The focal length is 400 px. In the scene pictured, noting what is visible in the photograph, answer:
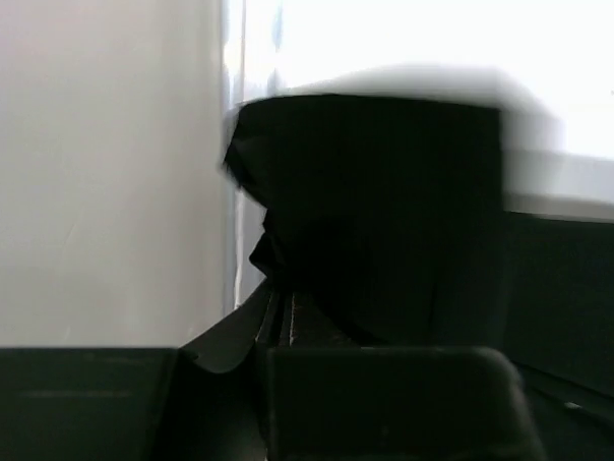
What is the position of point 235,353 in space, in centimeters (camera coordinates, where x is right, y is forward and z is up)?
(-1.4, 7.5, -2.3)

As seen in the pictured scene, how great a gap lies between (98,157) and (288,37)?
0.552 feet

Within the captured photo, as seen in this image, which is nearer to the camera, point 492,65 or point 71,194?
point 492,65

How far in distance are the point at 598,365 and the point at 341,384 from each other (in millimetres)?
295

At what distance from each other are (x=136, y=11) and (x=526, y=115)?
0.261 m

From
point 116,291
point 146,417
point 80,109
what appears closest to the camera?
point 146,417

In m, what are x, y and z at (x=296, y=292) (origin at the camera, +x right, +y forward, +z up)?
(-0.003, 0.120, -0.019)

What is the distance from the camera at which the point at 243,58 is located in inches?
10.94

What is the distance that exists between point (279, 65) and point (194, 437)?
263 millimetres

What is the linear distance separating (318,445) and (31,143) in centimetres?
34.9

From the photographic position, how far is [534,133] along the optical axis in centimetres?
24.2

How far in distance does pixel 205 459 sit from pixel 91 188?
0.311 m

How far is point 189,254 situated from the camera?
13.71 inches

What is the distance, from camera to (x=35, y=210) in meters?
0.311

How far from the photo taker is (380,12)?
23.9 centimetres

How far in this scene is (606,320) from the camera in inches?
9.85

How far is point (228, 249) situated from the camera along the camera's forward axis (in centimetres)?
35.4

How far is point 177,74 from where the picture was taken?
28.2cm

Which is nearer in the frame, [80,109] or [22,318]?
[80,109]

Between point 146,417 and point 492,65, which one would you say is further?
point 492,65

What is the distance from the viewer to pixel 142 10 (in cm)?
26.9

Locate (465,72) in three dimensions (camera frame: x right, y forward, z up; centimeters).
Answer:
(9.4, 23.9, 9.4)

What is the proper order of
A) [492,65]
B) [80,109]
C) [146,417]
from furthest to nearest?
1. [80,109]
2. [492,65]
3. [146,417]
